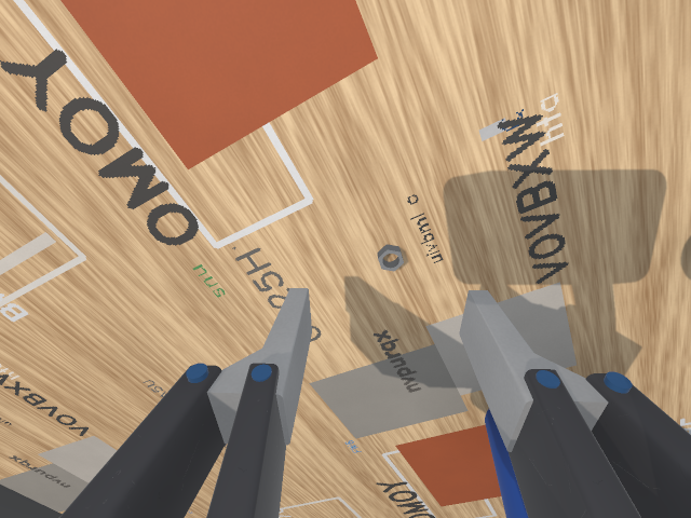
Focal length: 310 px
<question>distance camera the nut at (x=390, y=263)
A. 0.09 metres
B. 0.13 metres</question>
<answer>B</answer>
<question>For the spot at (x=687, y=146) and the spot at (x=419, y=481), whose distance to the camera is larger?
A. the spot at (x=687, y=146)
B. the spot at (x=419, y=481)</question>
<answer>B</answer>
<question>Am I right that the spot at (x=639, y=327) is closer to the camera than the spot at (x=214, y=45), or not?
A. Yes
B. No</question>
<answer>B</answer>
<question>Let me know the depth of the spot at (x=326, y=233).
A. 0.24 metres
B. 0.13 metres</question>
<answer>B</answer>
